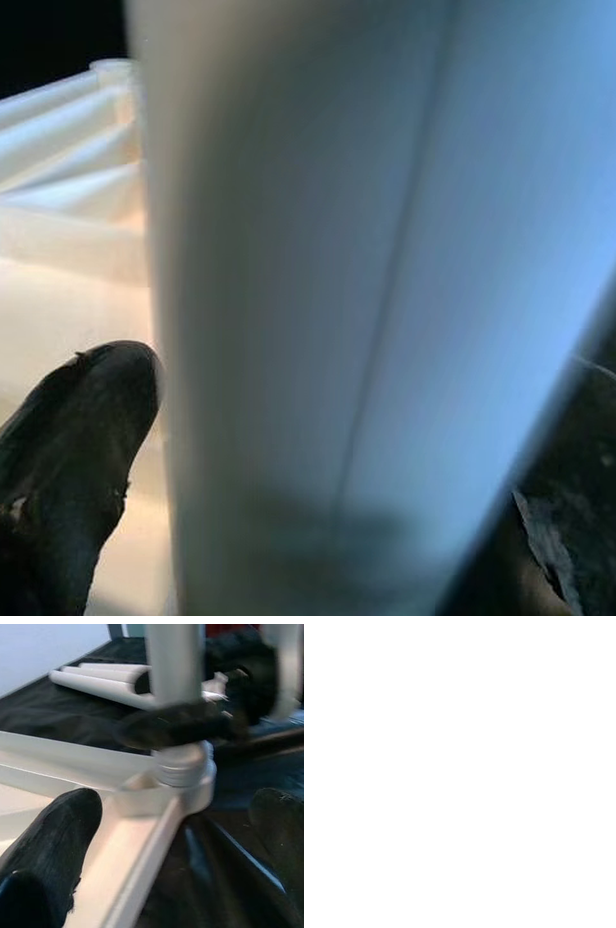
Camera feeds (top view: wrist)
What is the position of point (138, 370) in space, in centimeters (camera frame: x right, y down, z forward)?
(-2.7, 1.0, 8.2)

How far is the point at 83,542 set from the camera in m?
0.07

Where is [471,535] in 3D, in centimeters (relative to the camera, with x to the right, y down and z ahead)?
(2.1, 3.0, 7.0)

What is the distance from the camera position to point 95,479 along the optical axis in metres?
0.07

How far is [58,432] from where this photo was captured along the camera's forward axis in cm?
6.6

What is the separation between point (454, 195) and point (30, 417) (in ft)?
0.20

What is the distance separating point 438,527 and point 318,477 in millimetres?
17

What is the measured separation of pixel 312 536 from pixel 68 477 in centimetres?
3.2

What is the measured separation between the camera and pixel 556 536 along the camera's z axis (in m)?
0.07

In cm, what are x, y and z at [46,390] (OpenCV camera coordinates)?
(-3.8, 1.2, 7.2)

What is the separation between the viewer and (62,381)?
0.07m

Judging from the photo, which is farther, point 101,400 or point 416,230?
point 101,400

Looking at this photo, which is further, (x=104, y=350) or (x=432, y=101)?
(x=104, y=350)

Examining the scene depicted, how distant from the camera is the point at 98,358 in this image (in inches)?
3.23

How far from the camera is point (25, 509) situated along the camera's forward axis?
0.06 metres

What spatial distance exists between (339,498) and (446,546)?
1.7 cm

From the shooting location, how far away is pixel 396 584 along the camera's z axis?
0.223 feet

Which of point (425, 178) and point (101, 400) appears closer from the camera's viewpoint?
point (425, 178)

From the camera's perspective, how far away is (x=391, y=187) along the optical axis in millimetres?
52
